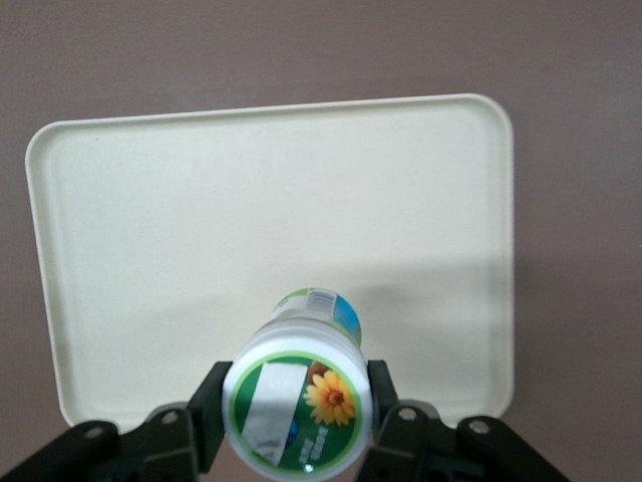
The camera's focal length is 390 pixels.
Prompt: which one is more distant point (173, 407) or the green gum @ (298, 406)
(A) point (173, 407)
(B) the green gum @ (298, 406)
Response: B

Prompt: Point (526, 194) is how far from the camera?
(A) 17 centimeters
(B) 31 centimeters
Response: B

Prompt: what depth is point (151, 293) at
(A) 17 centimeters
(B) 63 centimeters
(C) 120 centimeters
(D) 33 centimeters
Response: D

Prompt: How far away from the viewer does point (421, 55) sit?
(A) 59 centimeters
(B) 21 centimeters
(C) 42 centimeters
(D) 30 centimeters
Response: D

